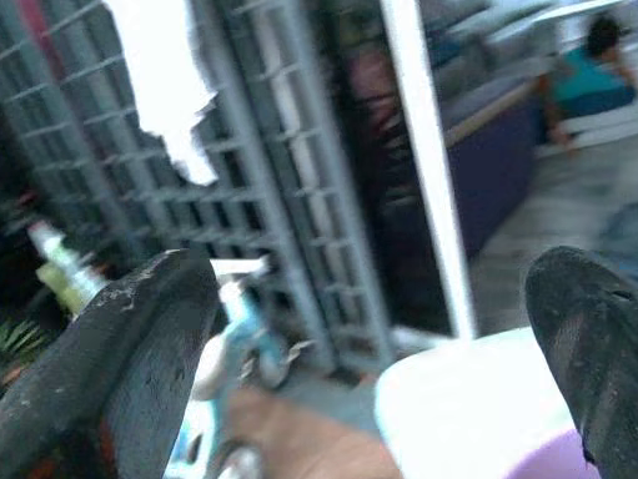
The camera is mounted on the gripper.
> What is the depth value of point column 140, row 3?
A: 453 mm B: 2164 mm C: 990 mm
C
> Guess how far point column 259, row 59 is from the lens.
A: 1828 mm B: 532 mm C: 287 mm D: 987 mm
D
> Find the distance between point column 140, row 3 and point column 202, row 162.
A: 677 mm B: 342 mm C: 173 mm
B
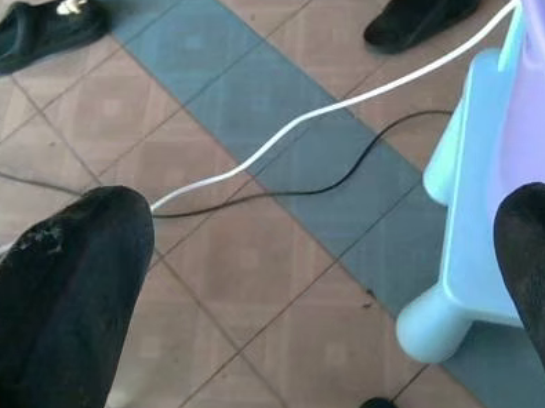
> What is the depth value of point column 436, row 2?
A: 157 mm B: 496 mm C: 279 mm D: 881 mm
D
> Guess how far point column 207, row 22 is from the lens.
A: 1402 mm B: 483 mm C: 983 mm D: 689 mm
C
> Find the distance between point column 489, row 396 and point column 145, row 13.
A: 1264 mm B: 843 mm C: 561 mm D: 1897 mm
B
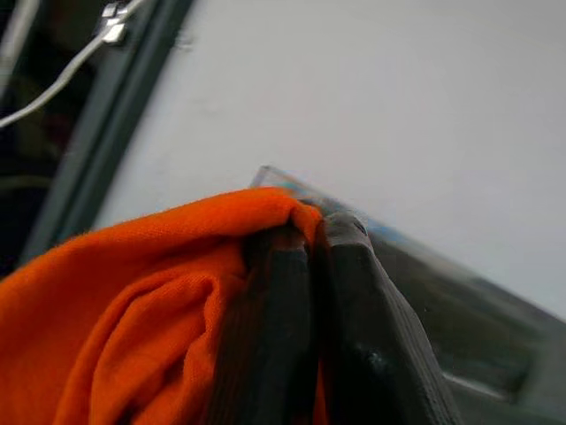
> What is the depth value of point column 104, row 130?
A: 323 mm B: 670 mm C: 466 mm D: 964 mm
B
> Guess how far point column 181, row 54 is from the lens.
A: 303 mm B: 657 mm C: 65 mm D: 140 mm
B
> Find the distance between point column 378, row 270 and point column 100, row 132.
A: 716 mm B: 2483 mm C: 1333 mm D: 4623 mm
A
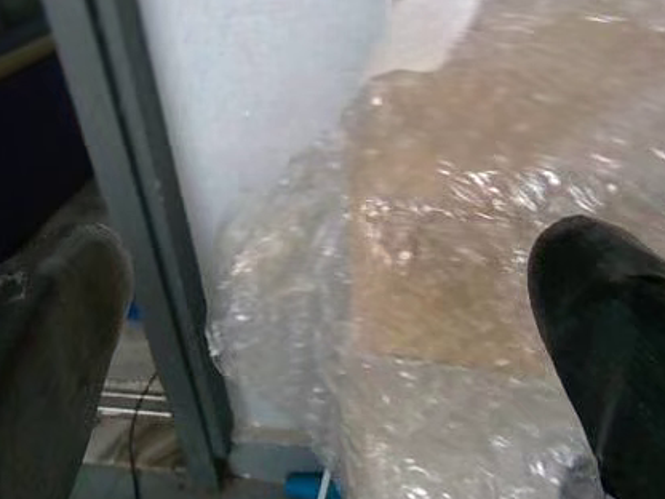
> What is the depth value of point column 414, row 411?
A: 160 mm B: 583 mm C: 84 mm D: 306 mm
A
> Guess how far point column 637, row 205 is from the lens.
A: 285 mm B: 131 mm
B
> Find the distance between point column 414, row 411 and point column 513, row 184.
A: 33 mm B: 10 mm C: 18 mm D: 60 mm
D
